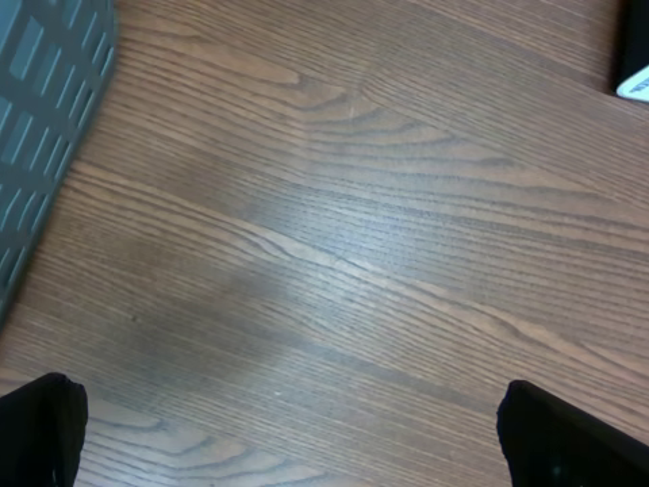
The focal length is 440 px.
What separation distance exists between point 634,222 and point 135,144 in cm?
41.2

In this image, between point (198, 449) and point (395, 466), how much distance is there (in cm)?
15.5

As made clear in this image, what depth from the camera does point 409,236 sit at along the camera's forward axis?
0.355m

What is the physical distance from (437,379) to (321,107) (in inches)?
9.21

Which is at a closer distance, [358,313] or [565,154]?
[358,313]

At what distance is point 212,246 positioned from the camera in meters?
0.328

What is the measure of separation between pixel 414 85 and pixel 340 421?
27.2 cm

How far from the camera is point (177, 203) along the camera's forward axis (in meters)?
0.324

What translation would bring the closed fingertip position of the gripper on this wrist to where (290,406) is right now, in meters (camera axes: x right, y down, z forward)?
(-0.018, 0.092, 0.242)

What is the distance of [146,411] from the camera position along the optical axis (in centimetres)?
31.8

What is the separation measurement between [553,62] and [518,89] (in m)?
0.040

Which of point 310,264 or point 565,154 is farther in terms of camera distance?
point 565,154

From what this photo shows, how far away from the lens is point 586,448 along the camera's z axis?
0.072 metres

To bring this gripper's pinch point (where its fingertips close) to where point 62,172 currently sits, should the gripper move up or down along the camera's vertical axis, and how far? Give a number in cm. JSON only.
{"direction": "up", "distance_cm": 8.1}

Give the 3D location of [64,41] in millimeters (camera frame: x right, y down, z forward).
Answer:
(-129, -100, 206)

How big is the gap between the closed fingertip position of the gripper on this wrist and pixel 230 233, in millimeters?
248

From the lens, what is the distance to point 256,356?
333mm

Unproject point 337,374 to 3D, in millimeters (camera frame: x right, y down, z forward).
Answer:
(9, 101, 343)

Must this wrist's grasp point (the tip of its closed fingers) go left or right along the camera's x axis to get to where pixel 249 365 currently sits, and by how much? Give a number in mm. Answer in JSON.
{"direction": "left", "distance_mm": 49}

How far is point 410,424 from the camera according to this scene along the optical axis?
35.3 centimetres

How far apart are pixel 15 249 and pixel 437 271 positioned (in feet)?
0.979

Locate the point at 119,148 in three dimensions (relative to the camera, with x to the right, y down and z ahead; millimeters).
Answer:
(-154, -72, 317)

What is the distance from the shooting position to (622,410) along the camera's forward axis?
1.260ft

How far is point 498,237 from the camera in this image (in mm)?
368
